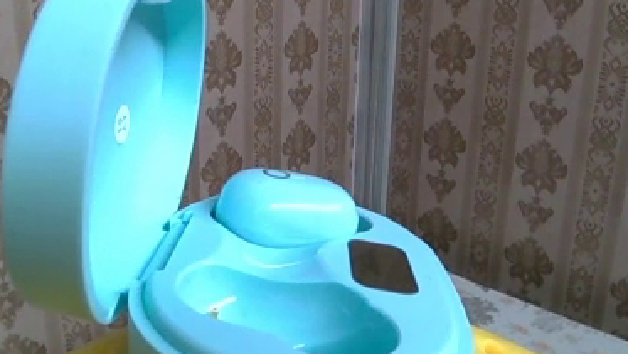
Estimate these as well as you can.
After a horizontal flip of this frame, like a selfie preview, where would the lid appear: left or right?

right

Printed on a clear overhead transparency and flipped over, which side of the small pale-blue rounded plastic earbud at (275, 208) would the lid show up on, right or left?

right

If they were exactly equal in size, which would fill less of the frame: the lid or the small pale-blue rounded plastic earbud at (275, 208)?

the small pale-blue rounded plastic earbud

